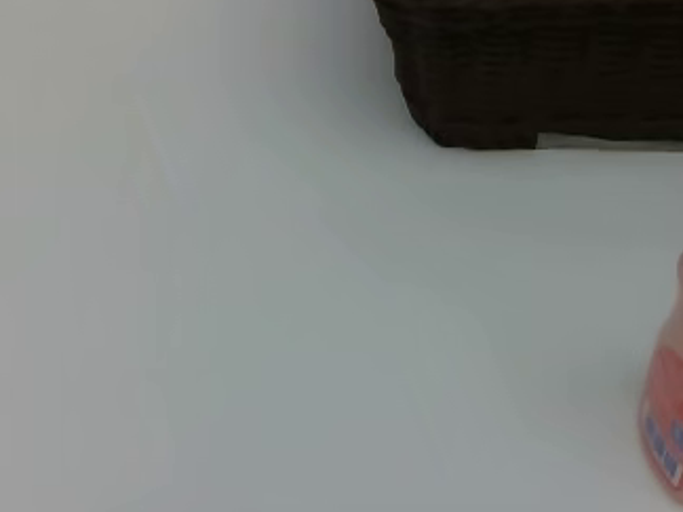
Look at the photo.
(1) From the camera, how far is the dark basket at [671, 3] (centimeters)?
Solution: 47.1 cm or so.
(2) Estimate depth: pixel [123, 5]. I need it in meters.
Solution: About 0.634 m.
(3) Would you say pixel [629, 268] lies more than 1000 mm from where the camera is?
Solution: No.
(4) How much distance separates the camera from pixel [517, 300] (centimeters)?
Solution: Pixel [517, 300] sits about 50.0 cm away.
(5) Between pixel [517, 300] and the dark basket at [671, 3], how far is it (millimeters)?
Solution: Around 125 mm, point to point.
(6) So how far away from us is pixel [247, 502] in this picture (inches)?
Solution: 17.3 in or so.
